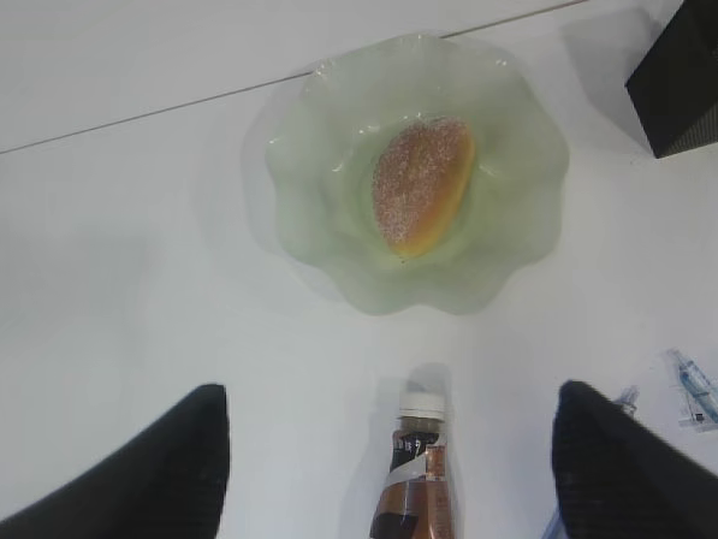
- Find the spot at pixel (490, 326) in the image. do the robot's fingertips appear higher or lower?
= lower
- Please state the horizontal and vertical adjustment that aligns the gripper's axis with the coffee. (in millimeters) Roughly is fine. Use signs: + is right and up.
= [+15, -211]
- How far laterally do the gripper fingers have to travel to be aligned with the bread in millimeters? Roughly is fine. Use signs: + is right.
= +25
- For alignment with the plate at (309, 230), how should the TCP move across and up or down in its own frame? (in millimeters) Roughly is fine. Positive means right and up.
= [-57, -58]
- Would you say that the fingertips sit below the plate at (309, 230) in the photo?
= yes
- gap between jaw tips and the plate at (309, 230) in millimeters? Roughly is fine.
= 329
